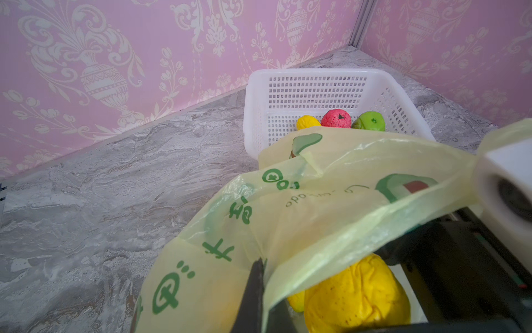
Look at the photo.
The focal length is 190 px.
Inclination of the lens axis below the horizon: 55°
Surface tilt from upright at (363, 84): 13°
